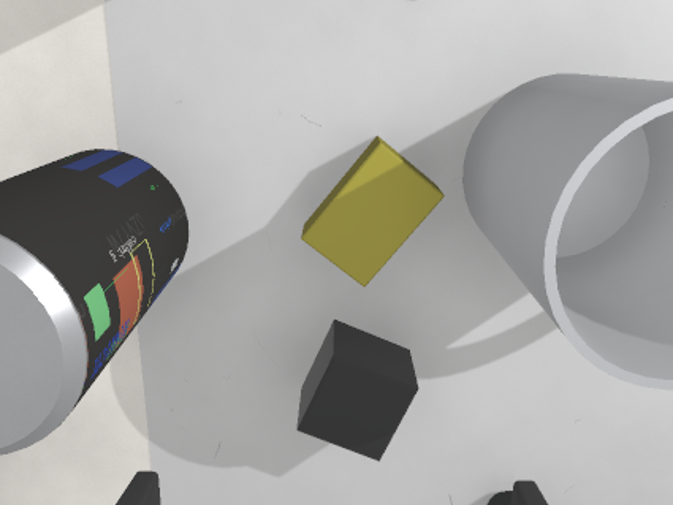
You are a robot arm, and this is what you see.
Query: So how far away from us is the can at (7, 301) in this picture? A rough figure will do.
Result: Roughly 15 centimeters.
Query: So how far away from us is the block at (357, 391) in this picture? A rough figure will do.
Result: Roughly 25 centimeters.
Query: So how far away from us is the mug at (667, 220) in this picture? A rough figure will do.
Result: Roughly 24 centimeters.
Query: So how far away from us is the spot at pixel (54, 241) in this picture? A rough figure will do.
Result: Roughly 17 centimeters.
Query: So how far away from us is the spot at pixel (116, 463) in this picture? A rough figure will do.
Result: Roughly 31 centimeters.
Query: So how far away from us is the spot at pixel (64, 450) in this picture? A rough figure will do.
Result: Roughly 31 centimeters.
